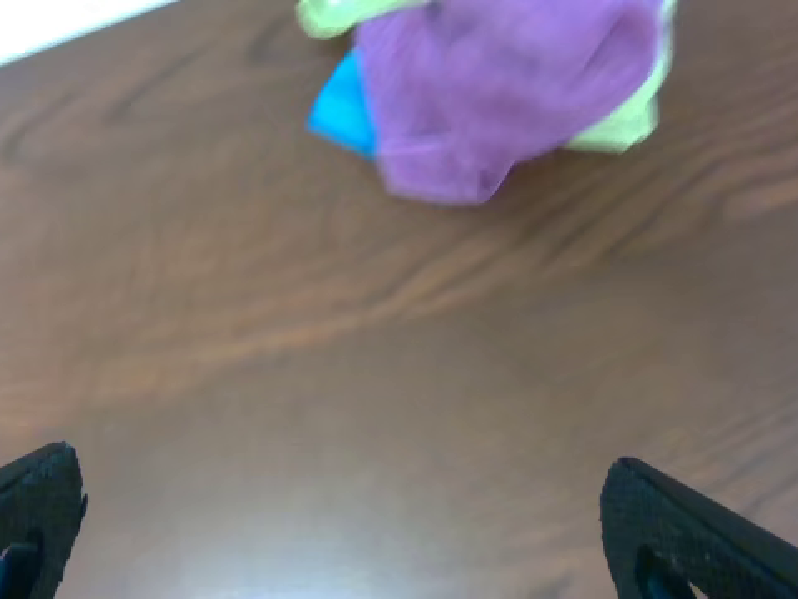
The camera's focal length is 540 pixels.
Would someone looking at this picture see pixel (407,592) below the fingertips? Yep.
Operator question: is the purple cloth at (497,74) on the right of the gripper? Yep
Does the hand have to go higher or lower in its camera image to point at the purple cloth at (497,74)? Needs to go up.
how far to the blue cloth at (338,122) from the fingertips 36.7cm in a straight line.
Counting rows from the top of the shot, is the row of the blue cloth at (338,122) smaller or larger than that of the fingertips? The row number is smaller for the blue cloth at (338,122).
